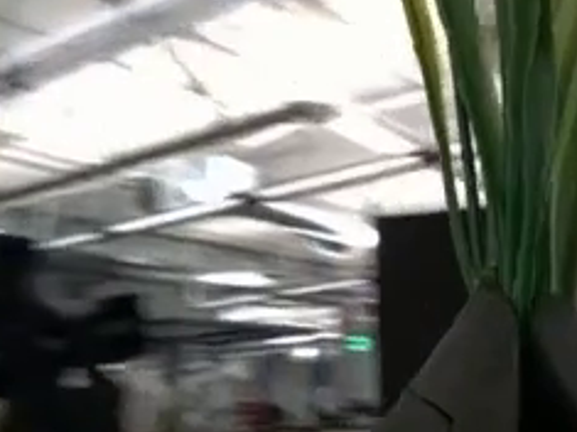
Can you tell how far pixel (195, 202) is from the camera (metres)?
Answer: 4.91
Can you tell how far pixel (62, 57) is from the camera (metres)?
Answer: 3.89
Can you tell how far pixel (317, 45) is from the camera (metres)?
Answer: 3.90
